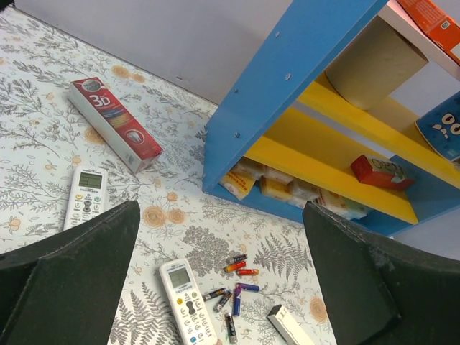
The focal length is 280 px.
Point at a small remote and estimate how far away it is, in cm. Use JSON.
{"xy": [87, 199], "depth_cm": 41.2}
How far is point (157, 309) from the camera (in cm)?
39.9
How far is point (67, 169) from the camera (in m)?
0.443
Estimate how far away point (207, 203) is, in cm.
55.1
